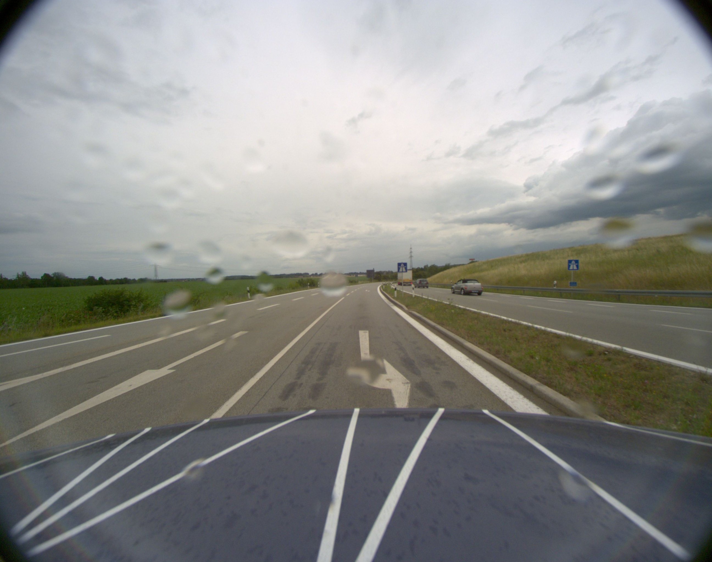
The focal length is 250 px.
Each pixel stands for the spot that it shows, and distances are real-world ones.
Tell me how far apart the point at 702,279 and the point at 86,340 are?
105 feet

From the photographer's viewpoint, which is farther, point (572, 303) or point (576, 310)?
point (572, 303)

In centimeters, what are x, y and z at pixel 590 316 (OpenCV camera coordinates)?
(946, 133, 1016)

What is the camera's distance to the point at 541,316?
1015 cm

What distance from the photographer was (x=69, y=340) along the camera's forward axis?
796 cm

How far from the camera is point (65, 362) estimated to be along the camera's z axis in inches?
206

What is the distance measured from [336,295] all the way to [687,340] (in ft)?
68.5

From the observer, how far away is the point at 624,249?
31.8 meters

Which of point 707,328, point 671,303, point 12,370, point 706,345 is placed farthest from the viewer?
point 671,303

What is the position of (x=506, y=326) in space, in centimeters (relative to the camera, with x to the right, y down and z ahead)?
(445, 129, 747)

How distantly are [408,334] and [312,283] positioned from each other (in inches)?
1671

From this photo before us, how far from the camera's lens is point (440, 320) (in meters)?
9.38

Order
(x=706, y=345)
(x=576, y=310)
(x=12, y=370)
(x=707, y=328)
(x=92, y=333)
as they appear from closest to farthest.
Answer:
(x=12, y=370)
(x=706, y=345)
(x=707, y=328)
(x=92, y=333)
(x=576, y=310)

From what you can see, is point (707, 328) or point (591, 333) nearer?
point (591, 333)

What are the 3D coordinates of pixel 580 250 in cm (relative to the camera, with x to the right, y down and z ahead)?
(3644, -544, 4082)

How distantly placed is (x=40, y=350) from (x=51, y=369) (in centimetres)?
320

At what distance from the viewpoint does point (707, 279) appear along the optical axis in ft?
52.3

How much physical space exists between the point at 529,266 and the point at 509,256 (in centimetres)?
2467

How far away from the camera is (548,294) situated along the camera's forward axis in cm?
2212

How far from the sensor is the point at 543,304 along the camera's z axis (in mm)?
15246

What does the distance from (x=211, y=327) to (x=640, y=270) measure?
32.9 metres

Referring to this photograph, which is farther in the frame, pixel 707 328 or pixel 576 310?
pixel 576 310

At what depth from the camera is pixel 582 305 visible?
561 inches
